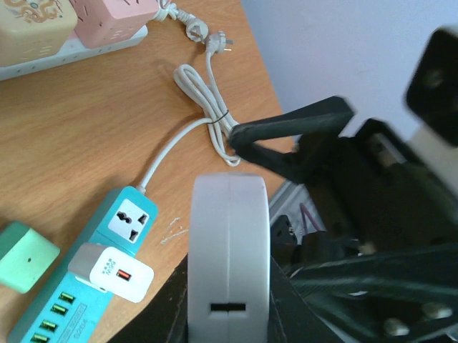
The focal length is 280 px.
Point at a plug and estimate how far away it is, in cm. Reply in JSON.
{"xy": [105, 267], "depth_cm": 20.6}
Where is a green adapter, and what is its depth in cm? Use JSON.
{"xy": [27, 254], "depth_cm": 21.6}
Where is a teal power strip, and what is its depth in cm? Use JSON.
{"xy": [64, 314], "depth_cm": 22.5}
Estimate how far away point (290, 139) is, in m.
0.603
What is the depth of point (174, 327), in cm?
6.2
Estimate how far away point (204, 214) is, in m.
0.066
